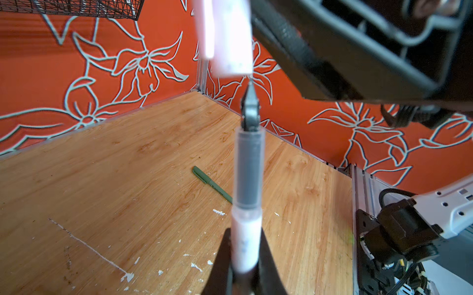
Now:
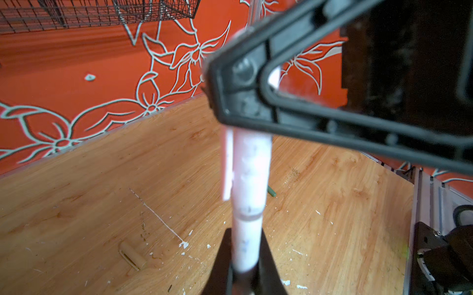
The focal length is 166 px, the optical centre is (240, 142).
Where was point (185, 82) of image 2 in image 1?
[131, 91]
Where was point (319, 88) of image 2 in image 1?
[270, 98]
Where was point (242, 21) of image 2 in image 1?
[195, 33]
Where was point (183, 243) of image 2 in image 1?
[127, 276]
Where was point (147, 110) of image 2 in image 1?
[81, 123]
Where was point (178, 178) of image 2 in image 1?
[121, 197]
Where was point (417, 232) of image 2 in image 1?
[357, 218]
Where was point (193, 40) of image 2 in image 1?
[140, 46]
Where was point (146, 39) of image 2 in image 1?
[79, 39]
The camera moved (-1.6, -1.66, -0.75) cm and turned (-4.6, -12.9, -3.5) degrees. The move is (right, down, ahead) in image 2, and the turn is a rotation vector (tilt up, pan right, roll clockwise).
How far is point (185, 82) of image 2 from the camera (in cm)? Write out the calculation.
Same point in image 1: (131, 91)
Lens distortion: small
Corrected for the turn = (131, 91) rotated by (4.6, 12.9, 3.5) degrees = (179, 77)
Shift in x = 179 - 185 = -6 px, too small to triangulate
Estimated depth ≈ 60.3 cm
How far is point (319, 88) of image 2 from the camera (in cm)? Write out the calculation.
Same point in image 1: (270, 98)
Lens distortion: small
Corrected for the turn = (270, 98) rotated by (4.6, 12.9, 3.5) degrees = (316, 83)
Shift in y = 83 - 88 = -5 px, too small to triangulate
Estimated depth ≈ 63.2 cm
